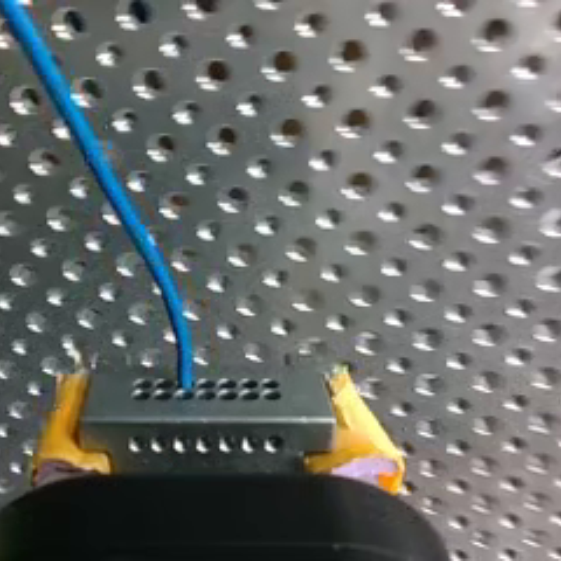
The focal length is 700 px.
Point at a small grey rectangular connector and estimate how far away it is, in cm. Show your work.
Location: (244, 424)
Opposite edges: (82, 419), (333, 419)
Apparent size = 333 - 82 = 251 px
Real size ~ 4.0 cm
Depth = focal length * real size / apparent size = 700 * 4.0 / 251 = 11.2 cm
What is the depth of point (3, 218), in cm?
24.6
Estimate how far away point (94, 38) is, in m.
0.21
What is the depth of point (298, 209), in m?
0.23
